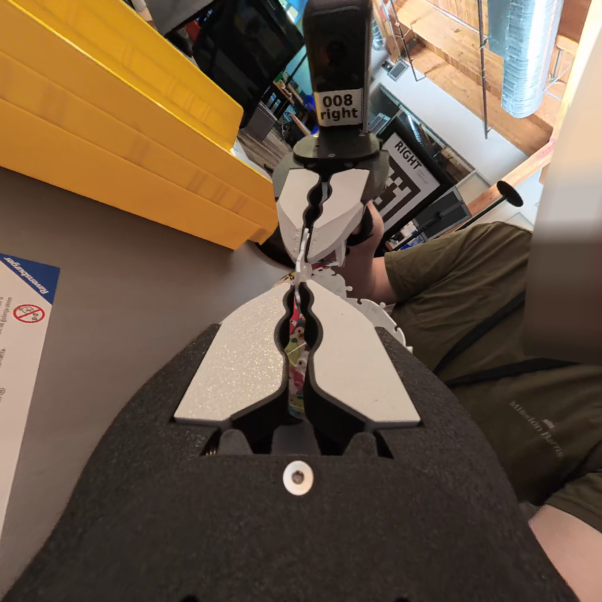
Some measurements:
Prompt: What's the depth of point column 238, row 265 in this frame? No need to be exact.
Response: Approximately 31 cm.

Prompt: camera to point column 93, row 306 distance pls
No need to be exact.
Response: Approximately 16 cm.

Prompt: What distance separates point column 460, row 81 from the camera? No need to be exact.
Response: Approximately 498 cm.

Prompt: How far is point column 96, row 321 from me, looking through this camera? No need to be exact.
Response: Approximately 16 cm.

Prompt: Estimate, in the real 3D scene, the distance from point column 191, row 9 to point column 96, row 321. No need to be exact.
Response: Approximately 55 cm.

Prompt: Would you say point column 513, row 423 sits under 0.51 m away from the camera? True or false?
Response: True.

